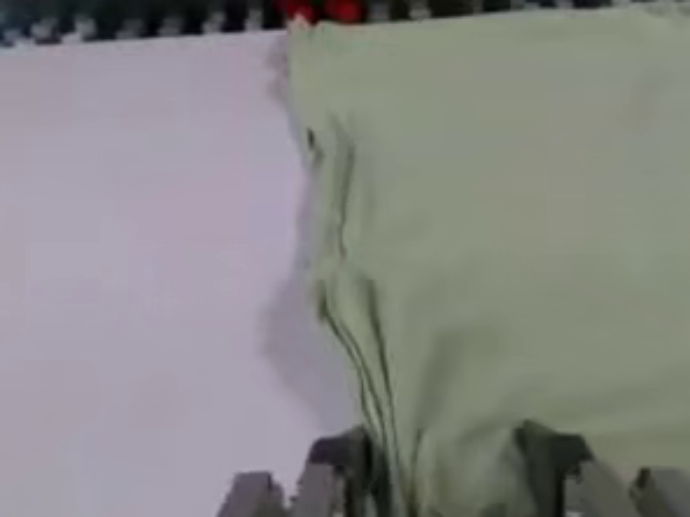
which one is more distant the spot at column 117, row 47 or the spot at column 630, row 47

The spot at column 117, row 47.

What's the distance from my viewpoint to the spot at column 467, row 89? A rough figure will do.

Roughly 43 cm.

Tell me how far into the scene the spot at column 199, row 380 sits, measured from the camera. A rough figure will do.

Roughly 28 cm.

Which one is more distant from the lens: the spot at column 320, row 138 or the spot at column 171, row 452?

The spot at column 320, row 138.

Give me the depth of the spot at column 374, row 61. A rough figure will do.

Roughly 47 cm.

